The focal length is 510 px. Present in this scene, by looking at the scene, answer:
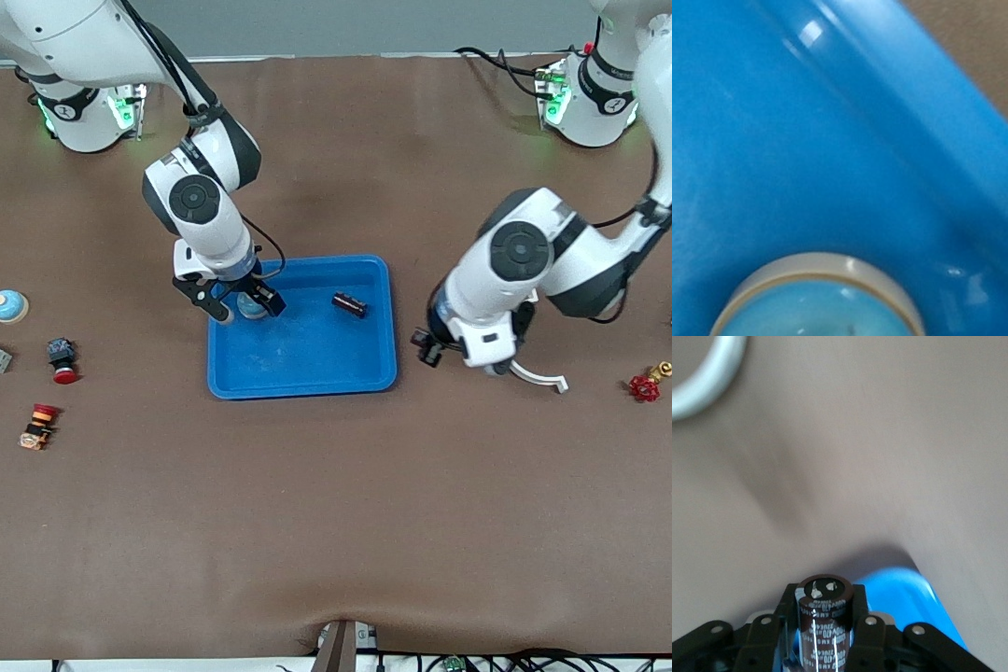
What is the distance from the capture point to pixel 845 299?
0.409 feet

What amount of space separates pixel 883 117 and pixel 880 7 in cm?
3.1

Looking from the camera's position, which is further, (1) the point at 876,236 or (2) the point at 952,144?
(1) the point at 876,236

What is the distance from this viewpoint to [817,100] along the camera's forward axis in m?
0.137

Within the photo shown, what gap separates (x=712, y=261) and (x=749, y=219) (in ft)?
0.056

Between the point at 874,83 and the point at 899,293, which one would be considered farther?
the point at 899,293

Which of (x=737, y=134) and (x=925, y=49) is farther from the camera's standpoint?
(x=737, y=134)

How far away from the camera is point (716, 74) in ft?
0.449

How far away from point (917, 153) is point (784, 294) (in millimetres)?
48

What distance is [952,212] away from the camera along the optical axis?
0.453 ft

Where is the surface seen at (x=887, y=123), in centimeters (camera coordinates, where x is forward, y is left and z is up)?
(12.6, -1.2, 1.1)

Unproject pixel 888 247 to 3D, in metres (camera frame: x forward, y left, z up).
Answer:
(0.141, -0.014, -0.022)

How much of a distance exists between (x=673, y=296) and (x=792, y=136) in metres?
0.060

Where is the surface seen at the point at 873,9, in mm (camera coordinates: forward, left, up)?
(103, -7, 31)

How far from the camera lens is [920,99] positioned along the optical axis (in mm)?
105

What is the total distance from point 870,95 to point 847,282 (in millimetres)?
48

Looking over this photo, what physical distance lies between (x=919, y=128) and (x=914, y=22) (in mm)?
21

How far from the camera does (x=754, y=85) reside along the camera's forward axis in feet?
0.448

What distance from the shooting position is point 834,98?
0.136 metres

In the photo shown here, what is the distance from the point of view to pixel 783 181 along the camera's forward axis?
0.140 m

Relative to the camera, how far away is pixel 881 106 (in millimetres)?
119
